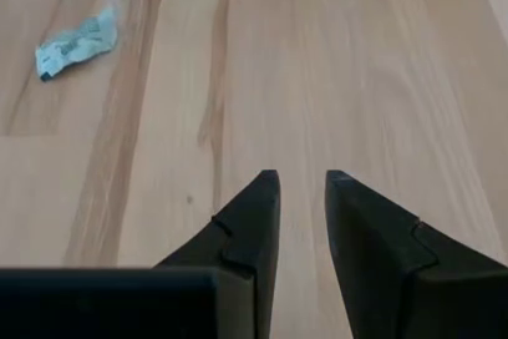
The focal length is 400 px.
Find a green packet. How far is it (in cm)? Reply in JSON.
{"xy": [77, 45], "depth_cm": 24.5}
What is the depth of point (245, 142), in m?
0.224
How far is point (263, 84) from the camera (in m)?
0.246
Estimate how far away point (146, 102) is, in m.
0.237
